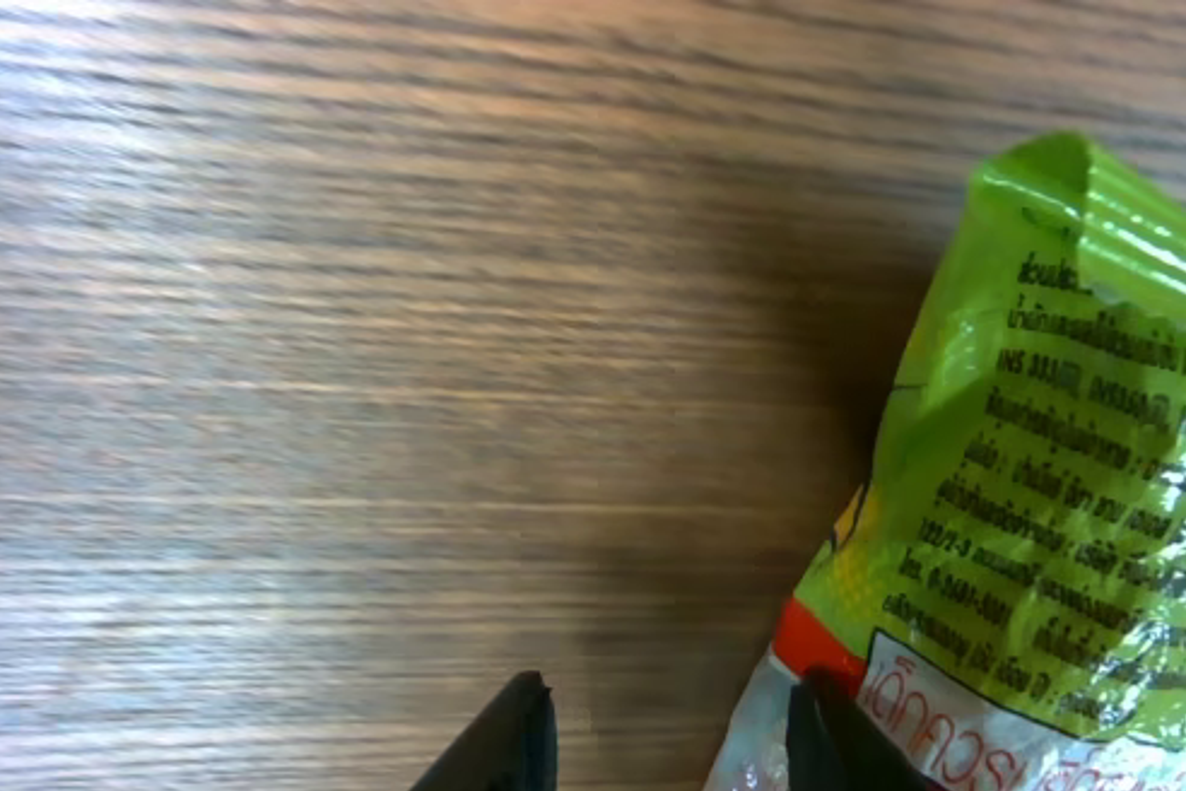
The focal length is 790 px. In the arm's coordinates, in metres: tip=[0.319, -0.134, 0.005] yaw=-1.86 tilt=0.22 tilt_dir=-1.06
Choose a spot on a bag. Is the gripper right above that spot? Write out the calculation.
Bag: at (1117, 604)
Spot straight below the gripper: (651, 635)
Gap right in the picture: about 0.042 m
Gap up in the picture: about 0.022 m
Picture right, in the arm's axes = (cos(yaw), sin(yaw)) = (cos(-1.86), sin(-1.86)) = (-0.285, -0.958)
Picture up, in the arm's axes = (-sin(yaw), cos(yaw)) = (0.958, -0.285)
Move = gap right * picture right + gap up * picture up = 0.042 * (-0.285, -0.958) + 0.022 * (0.958, -0.285) = (0.009, -0.047) m
Goal = tip + move = (0.319, -0.134) + (0.009, -0.047) = (0.328, -0.181) m
Length of the move = sqrt(0.009^2 + (-0.047)^2) = 0.048 m
Lined up (within 0.02 m)? 0.048 >= 0.02, so no
